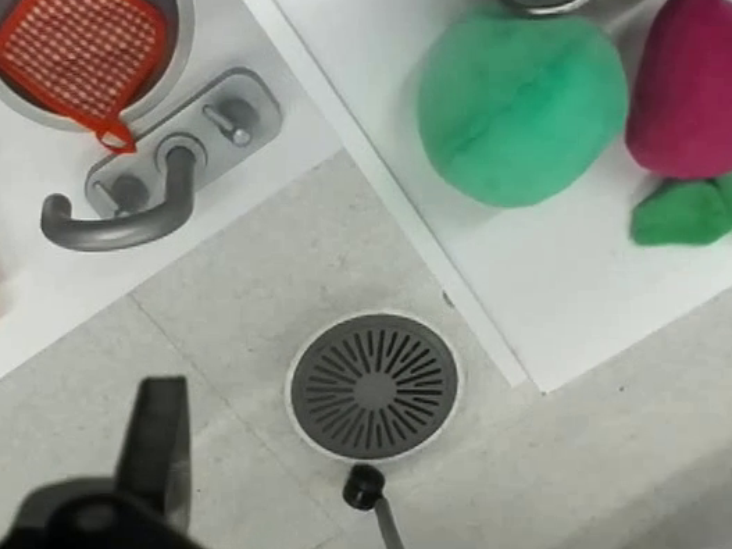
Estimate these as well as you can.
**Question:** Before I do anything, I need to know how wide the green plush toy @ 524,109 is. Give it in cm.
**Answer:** 7 centimeters.

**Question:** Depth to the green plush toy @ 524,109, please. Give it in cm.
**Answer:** 31 centimeters.

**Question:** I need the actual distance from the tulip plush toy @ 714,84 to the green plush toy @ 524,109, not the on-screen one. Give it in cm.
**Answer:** 7 centimeters.

